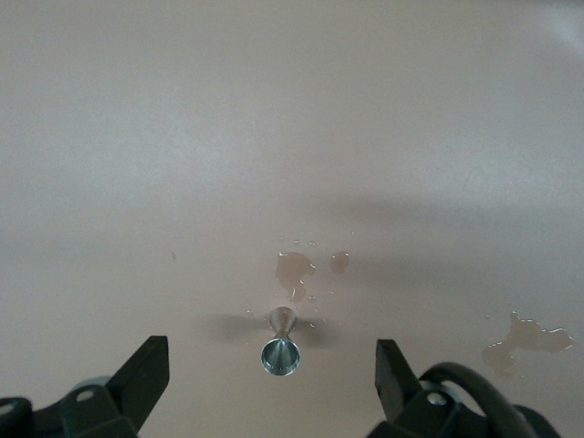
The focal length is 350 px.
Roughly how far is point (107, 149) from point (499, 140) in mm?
568

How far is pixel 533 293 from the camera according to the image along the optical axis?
1.779 feet

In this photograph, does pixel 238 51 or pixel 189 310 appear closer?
pixel 238 51

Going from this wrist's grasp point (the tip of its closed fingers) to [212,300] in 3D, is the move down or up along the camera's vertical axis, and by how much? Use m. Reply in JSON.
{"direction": "down", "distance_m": 0.055}

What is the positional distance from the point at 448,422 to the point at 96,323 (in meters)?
0.57

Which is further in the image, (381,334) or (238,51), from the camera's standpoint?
(381,334)

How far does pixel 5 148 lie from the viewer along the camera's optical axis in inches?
19.71

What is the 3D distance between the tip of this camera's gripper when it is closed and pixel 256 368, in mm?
420

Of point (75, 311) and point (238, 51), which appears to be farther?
point (75, 311)

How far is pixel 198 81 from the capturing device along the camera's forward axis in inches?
19.47

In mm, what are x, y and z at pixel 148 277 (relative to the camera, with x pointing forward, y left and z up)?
(527, 219, -82)

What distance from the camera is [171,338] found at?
1.771ft

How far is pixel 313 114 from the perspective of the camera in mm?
503

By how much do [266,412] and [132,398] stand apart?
0.50 metres

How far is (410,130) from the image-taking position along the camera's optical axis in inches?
19.99

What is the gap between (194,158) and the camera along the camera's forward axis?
1.665ft

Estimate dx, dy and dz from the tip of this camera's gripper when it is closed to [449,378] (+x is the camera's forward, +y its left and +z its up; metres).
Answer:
(0.099, -0.126, -0.054)

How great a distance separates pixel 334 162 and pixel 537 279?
362mm

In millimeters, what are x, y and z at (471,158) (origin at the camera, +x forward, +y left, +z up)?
(514, -258, 95)

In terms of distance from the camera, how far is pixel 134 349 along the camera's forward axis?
0.54 m

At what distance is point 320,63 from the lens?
1.621 feet

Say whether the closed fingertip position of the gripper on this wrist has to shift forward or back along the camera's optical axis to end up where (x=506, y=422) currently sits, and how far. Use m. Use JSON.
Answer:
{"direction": "back", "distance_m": 0.071}

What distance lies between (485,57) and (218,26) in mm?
379

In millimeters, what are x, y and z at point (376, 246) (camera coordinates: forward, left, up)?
(528, -121, -36)

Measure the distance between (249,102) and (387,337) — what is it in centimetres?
40.7
